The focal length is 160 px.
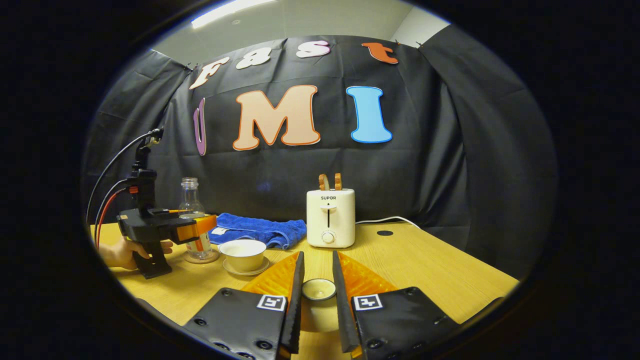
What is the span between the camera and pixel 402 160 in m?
0.56

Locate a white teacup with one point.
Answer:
[243, 254]

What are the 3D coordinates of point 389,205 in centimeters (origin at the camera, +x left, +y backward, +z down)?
(-27.7, -58.7, 9.5)

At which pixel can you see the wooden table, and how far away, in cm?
[425, 265], 23.2 cm

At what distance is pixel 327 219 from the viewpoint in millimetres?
385

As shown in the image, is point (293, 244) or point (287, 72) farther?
point (287, 72)

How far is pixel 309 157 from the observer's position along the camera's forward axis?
2.017 ft

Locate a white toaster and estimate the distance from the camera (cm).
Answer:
(330, 217), 38.3 cm

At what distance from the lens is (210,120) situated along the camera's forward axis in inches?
24.48

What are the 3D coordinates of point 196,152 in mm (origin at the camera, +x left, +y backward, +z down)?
(672, -654, -197)

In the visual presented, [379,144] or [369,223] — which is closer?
[379,144]

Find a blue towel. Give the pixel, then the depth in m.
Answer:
(257,230), 0.427 m

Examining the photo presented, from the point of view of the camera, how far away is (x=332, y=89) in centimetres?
58.2

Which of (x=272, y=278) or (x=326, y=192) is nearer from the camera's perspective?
(x=272, y=278)

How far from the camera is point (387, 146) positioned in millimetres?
566

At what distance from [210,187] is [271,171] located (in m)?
0.36

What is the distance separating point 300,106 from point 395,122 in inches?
15.80

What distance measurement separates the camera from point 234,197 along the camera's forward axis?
26.32 inches

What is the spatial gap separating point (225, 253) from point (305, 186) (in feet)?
1.45

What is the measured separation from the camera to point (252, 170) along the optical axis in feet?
2.11

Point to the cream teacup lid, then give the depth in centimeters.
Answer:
(318, 290), 9.5 centimeters

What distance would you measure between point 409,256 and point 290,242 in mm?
304
